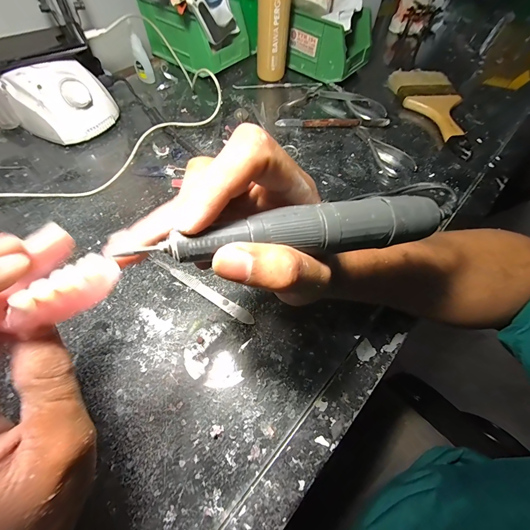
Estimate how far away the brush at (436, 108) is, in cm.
44.6
